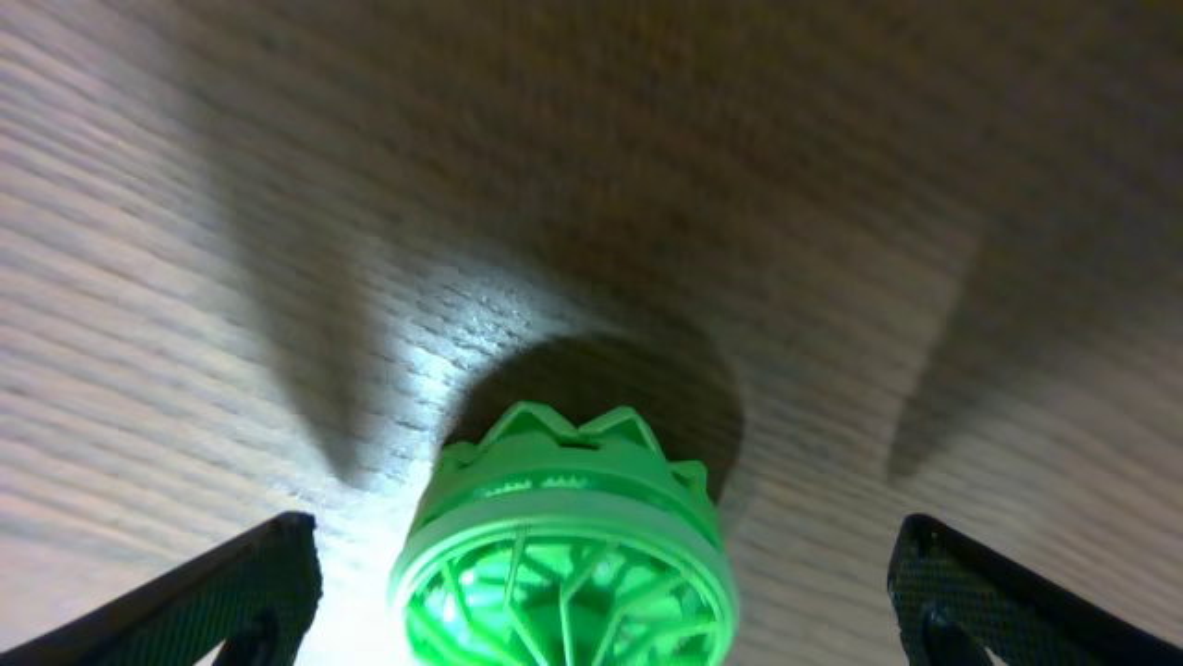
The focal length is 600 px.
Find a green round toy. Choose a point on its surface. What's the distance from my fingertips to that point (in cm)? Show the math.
Where the fingertips would meet: at (589, 546), depth ~ 9.5 cm
Green round toy: at (561, 567), depth ~ 7.9 cm
Ahead = object depth - fingertip depth = 7.9 - 9.5 = -1.6 cm
Right of the fingertips ~ -0.4 cm
Down from the fingertips ~ -0.3 cm
Distance = sqrt(ahead**2 + right**2 + down**2) = sqrt((-1.6)**2 + (-0.4)**2 + (-0.3)**2) = 1.7 cm
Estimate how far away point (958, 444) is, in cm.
9.9
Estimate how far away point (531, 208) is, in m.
0.08
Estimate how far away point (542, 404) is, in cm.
9.5
